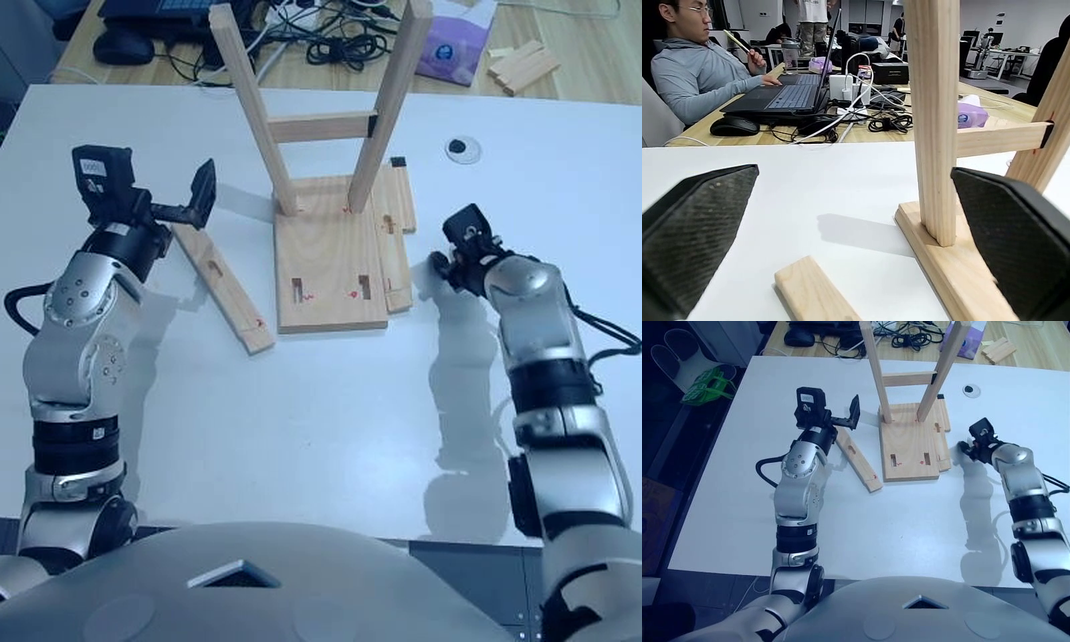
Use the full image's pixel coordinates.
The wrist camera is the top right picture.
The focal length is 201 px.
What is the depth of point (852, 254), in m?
0.237
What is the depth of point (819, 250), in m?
0.240
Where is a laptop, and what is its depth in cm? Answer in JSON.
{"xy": [779, 99], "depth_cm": 68.0}
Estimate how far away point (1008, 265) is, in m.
0.062
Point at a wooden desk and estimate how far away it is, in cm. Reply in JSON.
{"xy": [870, 136], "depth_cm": 53.9}
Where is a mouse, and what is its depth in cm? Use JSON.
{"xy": [734, 126], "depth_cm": 49.6}
